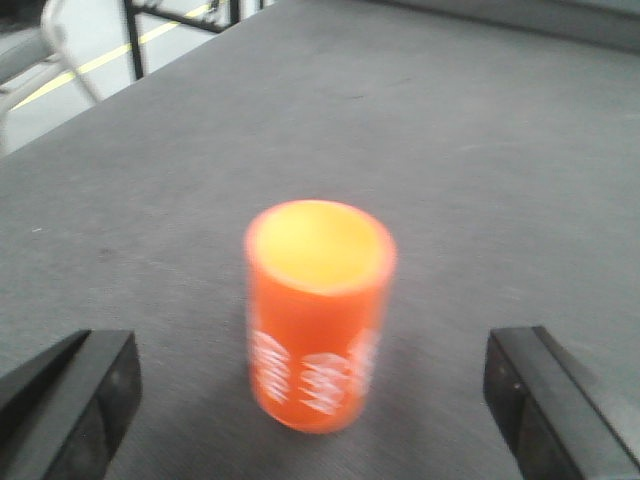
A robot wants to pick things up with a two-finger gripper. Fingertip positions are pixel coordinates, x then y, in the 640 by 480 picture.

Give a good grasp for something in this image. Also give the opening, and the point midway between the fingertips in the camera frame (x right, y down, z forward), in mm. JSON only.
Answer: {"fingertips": [[222, 297], [404, 313]], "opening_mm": 66, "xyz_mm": [1, 31, 179]}

